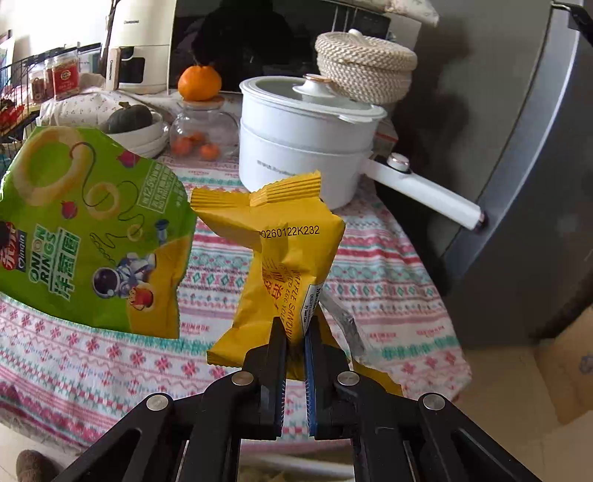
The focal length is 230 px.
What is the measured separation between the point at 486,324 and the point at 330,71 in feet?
2.249

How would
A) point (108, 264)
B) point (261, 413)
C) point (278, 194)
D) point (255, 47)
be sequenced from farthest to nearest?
point (255, 47), point (108, 264), point (278, 194), point (261, 413)

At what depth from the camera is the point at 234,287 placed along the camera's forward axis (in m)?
0.311

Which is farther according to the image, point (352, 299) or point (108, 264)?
point (352, 299)

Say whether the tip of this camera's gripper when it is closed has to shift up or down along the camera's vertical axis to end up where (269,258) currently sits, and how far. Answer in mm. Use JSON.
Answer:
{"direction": "up", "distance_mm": 33}

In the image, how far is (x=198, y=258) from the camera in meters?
0.331

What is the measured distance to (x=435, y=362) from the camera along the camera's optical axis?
25.9 cm

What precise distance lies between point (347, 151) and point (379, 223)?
0.149 m

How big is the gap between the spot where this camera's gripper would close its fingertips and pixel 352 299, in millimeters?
213

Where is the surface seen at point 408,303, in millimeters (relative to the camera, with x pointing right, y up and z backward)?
(152, -76, -334)

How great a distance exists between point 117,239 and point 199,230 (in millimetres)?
200

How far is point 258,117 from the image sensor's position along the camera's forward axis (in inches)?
13.66

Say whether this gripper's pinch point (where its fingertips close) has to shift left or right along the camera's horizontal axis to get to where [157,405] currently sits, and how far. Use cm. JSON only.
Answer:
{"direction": "left", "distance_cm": 3.9}

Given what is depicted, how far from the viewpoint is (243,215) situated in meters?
0.098

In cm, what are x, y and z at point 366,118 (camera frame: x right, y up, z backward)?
(9.5, 17.3, -31.9)

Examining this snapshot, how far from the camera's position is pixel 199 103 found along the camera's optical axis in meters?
0.428

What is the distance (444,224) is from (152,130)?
2.055 ft

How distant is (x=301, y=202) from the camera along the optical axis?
0.096 meters

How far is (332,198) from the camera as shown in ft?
1.375

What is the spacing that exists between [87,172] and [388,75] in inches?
16.09

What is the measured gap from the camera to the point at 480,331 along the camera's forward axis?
0.573 meters

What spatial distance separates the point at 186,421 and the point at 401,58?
0.466 metres

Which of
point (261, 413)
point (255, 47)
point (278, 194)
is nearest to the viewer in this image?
point (261, 413)

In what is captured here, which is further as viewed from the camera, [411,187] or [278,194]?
[411,187]

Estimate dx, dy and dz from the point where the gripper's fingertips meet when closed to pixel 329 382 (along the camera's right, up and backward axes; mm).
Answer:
(9, -4, 57)

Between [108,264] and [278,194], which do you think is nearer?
[278,194]

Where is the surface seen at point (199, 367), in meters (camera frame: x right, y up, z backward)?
(-0.096, -0.119, -0.231)
